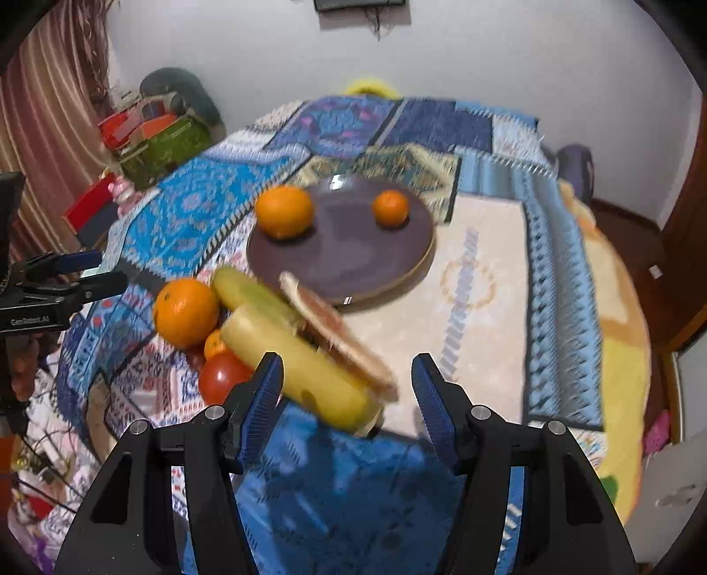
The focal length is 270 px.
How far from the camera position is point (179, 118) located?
1104mm

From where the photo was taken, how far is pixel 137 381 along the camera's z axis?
194 millimetres

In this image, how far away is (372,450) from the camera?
157 millimetres

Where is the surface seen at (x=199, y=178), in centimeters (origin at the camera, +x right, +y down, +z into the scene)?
(-24.9, -19.6, 39.0)

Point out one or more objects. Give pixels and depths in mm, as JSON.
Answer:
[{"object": "patchwork cloth", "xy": [477, 282], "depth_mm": 230}, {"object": "red tomato", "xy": [221, 376], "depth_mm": 159}, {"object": "dark round plate", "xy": [349, 256], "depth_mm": 263}, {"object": "small mandarin", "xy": [391, 207], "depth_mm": 259}, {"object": "cut citrus slice", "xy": [340, 335], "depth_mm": 179}]

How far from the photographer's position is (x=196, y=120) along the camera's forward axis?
3.882ft

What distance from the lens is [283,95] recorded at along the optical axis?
3.729ft

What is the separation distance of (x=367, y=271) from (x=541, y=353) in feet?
0.563

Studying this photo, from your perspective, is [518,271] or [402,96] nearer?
[518,271]

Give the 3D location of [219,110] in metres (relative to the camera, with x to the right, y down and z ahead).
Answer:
(-0.743, -1.081, 1.229)

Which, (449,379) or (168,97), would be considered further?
(168,97)

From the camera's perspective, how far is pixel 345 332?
7.44 inches

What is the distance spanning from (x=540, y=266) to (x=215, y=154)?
0.563 meters

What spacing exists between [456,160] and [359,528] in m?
0.458

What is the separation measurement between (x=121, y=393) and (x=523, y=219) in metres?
0.465

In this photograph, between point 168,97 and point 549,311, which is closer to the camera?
point 549,311

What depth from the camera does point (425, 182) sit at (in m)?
0.341

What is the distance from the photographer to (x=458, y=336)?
0.672ft
